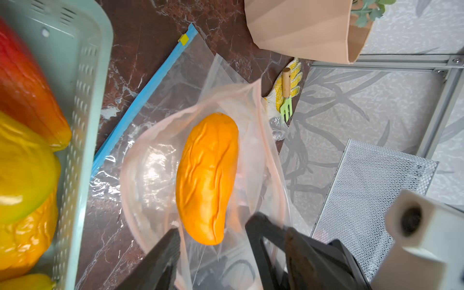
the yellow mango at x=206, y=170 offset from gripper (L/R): 24 mm left
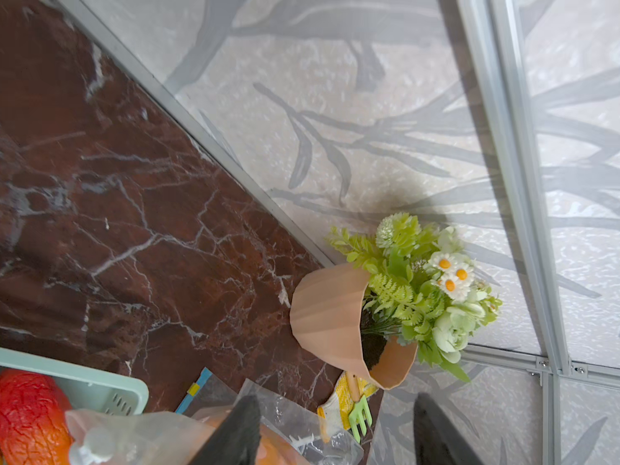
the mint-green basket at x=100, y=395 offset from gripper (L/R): 266 mm left
